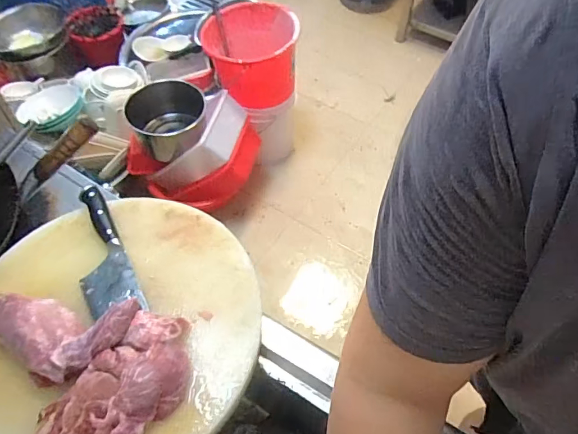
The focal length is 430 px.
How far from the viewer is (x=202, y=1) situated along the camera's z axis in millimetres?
2289

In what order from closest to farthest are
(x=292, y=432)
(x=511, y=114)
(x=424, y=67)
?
(x=511, y=114) → (x=292, y=432) → (x=424, y=67)

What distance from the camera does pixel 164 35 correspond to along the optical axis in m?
1.909

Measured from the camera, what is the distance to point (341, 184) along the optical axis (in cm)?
171.1

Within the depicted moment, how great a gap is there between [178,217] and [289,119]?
1.187 m

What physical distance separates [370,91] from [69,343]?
5.832 ft

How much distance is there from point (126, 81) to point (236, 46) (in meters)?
0.423

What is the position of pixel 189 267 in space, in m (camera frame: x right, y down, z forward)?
(-0.141, 0.071, 0.620)

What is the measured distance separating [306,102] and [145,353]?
1534 millimetres

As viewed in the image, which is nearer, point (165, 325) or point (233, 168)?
point (165, 325)

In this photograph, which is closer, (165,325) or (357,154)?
(165,325)

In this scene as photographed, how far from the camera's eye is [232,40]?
156.6cm

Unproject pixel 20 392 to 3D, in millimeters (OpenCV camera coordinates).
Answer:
(-315, 206, 519)

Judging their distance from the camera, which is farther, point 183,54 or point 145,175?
point 183,54

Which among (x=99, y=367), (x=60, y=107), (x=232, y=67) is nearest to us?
(x=99, y=367)

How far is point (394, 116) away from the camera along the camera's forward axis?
194.7 centimetres

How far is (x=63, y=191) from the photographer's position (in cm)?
90.6

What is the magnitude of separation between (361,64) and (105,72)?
115.8cm

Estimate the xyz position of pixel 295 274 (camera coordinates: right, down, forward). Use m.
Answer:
(0.024, 0.200, 1.506)

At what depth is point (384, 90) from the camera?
6.690ft

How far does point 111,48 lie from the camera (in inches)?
75.28

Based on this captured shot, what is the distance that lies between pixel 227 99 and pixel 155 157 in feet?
1.065

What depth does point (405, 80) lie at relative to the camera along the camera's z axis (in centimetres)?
208.5
